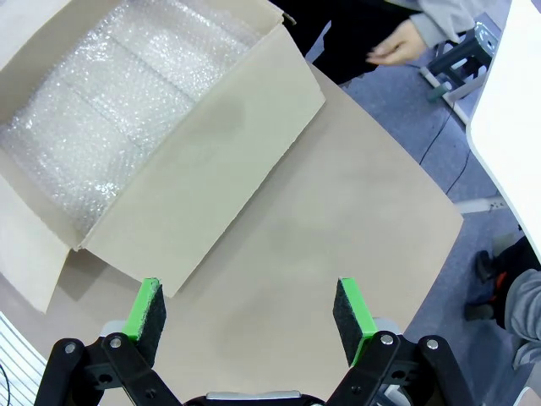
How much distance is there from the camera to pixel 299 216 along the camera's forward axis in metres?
0.41

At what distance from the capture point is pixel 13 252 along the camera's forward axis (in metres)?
0.26

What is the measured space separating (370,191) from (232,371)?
1.068 feet

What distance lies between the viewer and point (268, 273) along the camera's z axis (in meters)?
0.40

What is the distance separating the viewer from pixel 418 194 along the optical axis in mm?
463

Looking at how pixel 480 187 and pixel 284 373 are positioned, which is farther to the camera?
pixel 480 187

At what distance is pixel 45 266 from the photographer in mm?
261

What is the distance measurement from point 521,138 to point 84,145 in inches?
36.54

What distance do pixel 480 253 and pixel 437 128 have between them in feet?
2.58

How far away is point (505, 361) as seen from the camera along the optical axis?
5.106ft

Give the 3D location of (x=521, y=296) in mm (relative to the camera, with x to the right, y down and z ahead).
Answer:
(1133, 396, 1007)

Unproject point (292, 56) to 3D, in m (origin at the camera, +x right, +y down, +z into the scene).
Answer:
(0.027, -0.195, 0.358)

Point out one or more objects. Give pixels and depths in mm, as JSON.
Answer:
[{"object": "bare brown table", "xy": [337, 219], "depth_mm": 425}]

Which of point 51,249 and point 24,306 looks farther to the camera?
point 24,306

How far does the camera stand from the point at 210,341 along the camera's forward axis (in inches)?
14.59

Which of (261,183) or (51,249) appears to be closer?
(51,249)

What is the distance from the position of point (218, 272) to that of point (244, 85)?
23.1 cm

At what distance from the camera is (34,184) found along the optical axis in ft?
1.00
